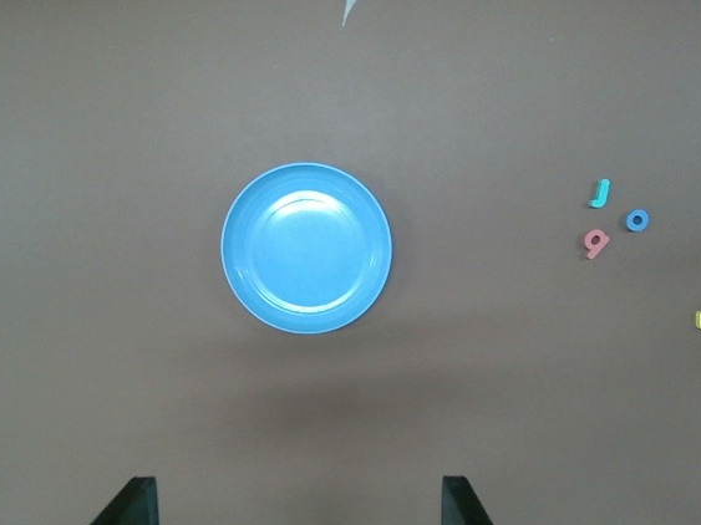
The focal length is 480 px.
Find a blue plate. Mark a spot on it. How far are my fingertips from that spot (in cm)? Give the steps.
Where the fingertips would meet: pixel (301, 486), depth ≈ 16.4 cm
Blue plate: pixel (306, 235), depth ≈ 57.1 cm
Ahead = object depth - fingertip depth = 57.1 - 16.4 = 40.7 cm
Right of the fingertips ≈ -1.9 cm
Down from the fingertips ≈ -14.3 cm
Distance = √(ahead² + right² + down²) = √(40.7² + (-1.9)² + (-14.3)²) = 43.2 cm
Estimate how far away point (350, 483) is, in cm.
63.1
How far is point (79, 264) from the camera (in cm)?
59.3
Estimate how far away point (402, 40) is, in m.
0.537
